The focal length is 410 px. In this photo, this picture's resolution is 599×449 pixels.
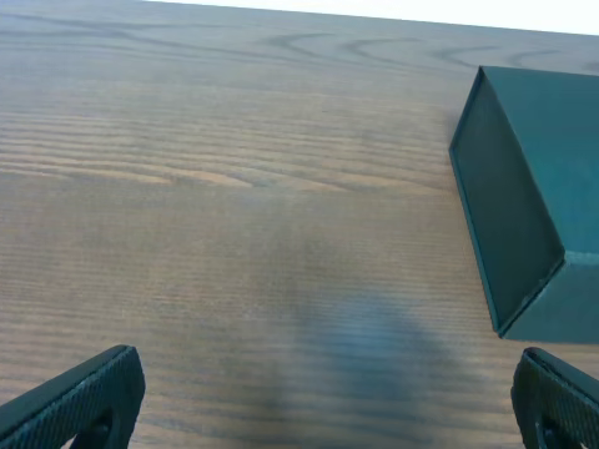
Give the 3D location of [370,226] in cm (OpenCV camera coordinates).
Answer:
(5.2, 0.1, 29.4)

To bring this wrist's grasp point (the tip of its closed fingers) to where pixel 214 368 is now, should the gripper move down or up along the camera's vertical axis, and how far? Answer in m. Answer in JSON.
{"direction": "down", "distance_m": 0.045}

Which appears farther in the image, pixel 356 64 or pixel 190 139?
pixel 356 64

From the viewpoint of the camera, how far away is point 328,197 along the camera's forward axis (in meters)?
0.311

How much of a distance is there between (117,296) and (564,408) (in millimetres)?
240

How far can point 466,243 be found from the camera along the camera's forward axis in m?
0.285

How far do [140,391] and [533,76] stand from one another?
31.1cm

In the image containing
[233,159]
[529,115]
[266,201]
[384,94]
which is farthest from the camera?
[384,94]

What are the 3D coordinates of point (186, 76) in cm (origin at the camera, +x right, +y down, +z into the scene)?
(-11.5, -15.1, 42.0)

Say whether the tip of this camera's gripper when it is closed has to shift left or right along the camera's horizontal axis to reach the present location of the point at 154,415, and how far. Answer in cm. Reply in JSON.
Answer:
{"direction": "left", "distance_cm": 7.8}

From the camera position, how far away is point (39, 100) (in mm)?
383

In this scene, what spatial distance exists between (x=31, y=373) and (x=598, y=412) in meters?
0.251

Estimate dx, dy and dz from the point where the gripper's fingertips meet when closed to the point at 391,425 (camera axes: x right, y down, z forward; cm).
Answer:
(4.2, 7.0, 11.0)

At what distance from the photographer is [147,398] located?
0.697 feet

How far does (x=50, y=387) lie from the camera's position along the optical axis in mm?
74

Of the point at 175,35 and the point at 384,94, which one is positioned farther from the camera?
the point at 175,35

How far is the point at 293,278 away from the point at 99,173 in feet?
0.583

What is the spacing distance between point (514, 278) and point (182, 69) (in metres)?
0.374

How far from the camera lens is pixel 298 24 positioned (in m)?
0.516

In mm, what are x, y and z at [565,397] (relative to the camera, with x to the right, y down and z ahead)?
(50, 33, 72)

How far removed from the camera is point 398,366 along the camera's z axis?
0.741ft

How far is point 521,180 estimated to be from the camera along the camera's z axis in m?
0.222

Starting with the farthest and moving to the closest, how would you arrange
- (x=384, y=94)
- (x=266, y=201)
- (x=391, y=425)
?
1. (x=384, y=94)
2. (x=266, y=201)
3. (x=391, y=425)

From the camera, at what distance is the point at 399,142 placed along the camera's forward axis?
1.182 feet

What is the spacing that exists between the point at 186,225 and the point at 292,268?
8.3 cm

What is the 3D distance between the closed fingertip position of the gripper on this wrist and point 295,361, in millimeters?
139

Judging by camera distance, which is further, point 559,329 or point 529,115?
point 529,115
